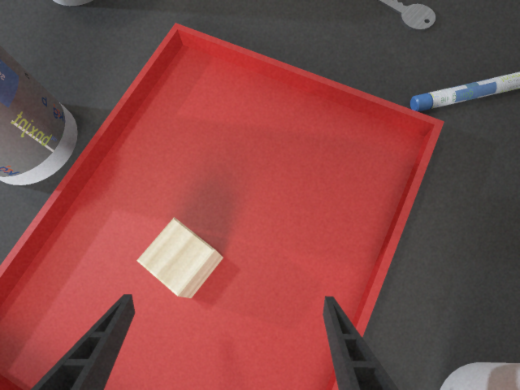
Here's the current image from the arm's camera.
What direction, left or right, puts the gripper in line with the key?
right
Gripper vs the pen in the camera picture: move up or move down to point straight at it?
up
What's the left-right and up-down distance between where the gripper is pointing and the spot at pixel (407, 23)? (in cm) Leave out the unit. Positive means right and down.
(12.5, -10.5)
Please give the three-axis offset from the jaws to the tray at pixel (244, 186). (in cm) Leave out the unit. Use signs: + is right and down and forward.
(0.2, -0.7, 10.1)
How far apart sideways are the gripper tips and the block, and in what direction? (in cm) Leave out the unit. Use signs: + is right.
-2.9
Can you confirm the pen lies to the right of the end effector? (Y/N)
Y.
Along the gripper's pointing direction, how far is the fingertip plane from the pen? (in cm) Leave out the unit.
13.1
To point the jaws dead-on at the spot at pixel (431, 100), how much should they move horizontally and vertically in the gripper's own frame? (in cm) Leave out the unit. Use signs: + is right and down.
(12.6, -5.7)
